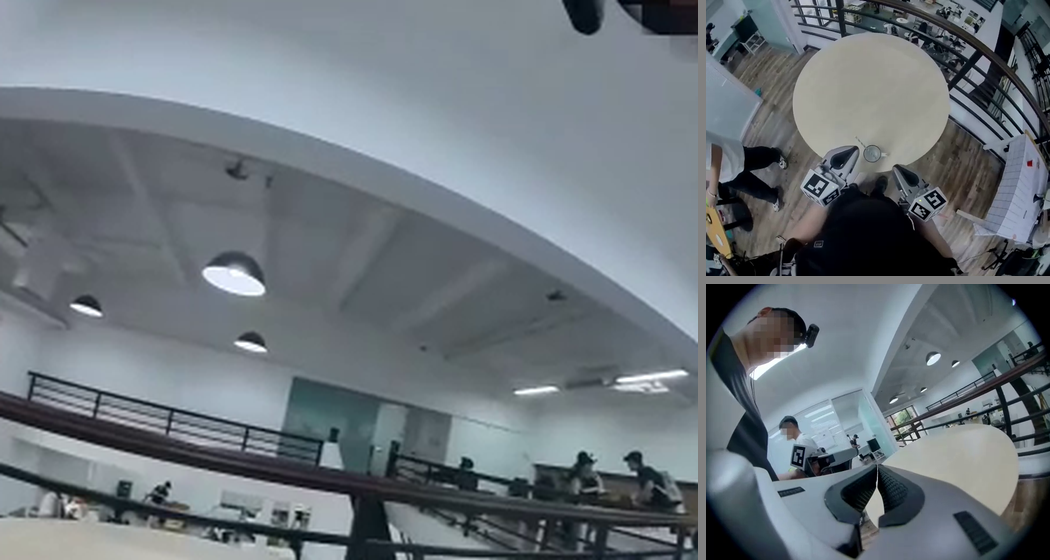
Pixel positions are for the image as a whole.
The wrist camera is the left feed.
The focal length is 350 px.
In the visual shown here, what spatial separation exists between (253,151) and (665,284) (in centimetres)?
244.3

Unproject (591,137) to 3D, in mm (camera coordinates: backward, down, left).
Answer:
(-2028, -1002, -1474)

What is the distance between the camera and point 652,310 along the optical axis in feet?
5.543

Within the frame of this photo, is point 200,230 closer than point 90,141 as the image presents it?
No

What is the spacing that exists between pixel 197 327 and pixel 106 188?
252.3 cm

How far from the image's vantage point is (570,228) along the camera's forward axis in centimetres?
165.6

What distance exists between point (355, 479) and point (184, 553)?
0.601 m

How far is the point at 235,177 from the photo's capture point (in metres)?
2.879

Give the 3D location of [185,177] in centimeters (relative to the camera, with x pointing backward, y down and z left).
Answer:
(-407.4, -124.6, 183.6)

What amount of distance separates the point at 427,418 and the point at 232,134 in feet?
18.756

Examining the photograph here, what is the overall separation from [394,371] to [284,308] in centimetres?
215.7

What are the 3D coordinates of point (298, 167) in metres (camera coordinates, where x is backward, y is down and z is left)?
(-1.586, -0.488, 0.215)

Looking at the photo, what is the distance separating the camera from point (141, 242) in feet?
17.841

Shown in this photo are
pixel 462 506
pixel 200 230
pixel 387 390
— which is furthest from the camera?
pixel 387 390

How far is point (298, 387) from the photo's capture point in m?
5.667

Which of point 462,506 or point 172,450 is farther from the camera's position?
point 462,506

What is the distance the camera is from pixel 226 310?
587.4 centimetres

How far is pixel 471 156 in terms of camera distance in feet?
5.374

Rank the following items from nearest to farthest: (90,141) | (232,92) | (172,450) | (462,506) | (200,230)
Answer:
(172,450) → (462,506) → (232,92) → (90,141) → (200,230)

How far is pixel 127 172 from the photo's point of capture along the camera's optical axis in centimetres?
391.7

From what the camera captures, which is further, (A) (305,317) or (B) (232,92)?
(A) (305,317)

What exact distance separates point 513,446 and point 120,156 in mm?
7263

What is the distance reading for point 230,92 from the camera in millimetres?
1427
